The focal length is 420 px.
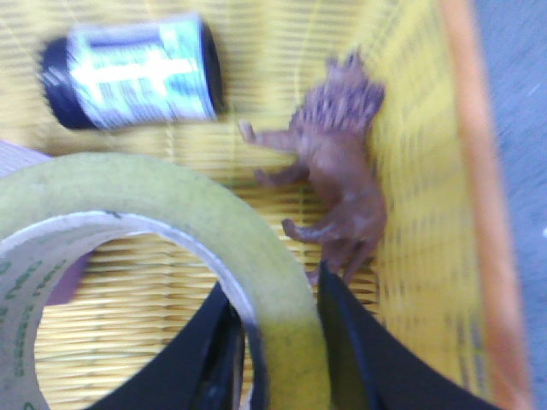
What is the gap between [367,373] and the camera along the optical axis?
0.069 m

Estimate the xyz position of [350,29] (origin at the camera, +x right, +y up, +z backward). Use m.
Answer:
(0.041, 0.085, -0.218)

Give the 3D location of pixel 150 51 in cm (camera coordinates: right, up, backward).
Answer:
(-5.5, 6.6, -19.5)

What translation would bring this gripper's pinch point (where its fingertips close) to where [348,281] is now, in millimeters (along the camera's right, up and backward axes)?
(35, -11, -92)

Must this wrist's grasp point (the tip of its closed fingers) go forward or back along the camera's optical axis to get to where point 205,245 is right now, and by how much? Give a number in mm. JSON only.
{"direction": "back", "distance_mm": 17}

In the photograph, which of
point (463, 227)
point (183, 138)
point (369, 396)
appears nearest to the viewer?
point (369, 396)

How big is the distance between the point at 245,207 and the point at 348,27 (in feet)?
0.499

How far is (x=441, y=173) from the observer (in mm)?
185

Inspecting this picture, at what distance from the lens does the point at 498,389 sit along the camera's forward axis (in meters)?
0.150

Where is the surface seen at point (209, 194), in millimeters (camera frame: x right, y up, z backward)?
(-15, 0, -103)

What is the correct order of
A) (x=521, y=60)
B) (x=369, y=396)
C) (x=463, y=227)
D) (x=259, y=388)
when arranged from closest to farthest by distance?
(x=369, y=396) < (x=259, y=388) < (x=463, y=227) < (x=521, y=60)

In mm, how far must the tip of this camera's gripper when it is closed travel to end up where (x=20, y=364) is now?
82

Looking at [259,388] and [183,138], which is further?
[183,138]

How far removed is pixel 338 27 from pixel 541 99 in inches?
5.33

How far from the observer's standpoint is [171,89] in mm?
197

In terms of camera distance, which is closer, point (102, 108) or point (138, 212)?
point (138, 212)

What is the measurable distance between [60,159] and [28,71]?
0.165 meters

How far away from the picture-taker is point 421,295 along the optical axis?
18.7 cm

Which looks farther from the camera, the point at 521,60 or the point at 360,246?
the point at 521,60

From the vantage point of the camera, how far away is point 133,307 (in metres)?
0.217

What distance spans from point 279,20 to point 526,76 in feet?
0.515

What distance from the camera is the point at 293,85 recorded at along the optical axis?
235 mm

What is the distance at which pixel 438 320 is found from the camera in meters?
0.177

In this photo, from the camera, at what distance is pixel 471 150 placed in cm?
17.4

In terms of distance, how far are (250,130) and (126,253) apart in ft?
0.306

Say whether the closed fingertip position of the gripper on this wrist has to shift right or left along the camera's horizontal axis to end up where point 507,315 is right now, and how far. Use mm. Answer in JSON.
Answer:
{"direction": "right", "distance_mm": 83}

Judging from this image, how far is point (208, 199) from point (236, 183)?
0.430ft
